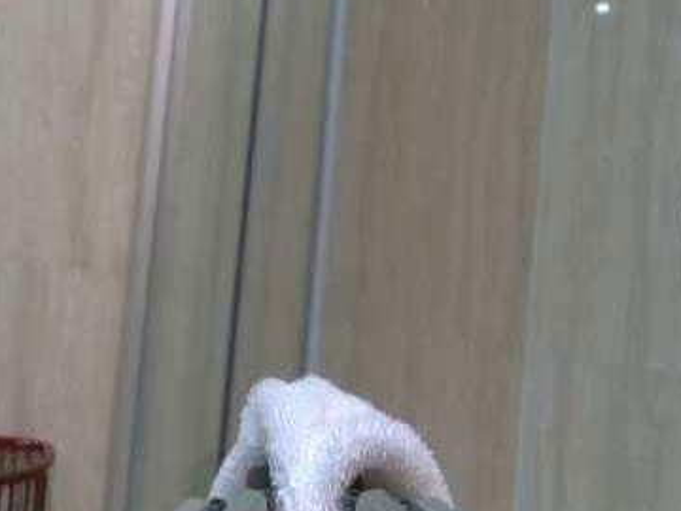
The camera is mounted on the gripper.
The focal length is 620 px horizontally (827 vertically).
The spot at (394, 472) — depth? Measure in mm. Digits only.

189

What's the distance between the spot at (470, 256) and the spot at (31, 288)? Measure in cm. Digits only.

85.3

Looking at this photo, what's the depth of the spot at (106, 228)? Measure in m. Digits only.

0.944

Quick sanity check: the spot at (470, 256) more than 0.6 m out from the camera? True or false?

True.

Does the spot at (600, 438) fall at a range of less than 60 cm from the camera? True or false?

False.

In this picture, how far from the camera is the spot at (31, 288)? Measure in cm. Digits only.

88.3

